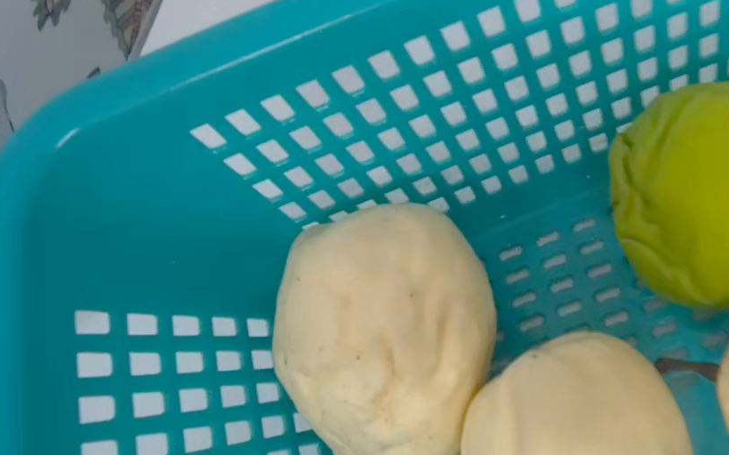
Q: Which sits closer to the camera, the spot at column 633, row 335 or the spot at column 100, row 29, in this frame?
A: spot at column 633, row 335
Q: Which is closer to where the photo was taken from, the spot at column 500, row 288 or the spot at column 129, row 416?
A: spot at column 129, row 416
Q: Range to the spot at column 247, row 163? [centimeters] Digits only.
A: 19.9
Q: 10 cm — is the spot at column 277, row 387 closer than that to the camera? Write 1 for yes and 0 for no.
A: 0
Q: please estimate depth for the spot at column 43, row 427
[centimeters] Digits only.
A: 17.0
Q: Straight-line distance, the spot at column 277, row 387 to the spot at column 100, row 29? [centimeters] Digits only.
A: 25.5
